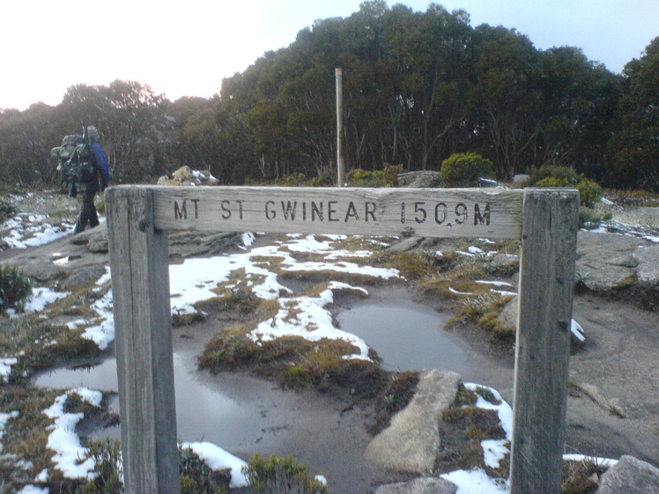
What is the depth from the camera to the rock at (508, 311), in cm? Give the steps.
Edge pixels: (516, 295), (511, 330)
Physical size parallel to the image plane ≈ 34.1 cm
Size in the image = √((516 − 511)² + (330 − 295)²) = 35 px
Focal length ≈ 540 px
Depth = focal length × physical size / size in the image = 540 × 34.1 / 35 = 526.1 cm
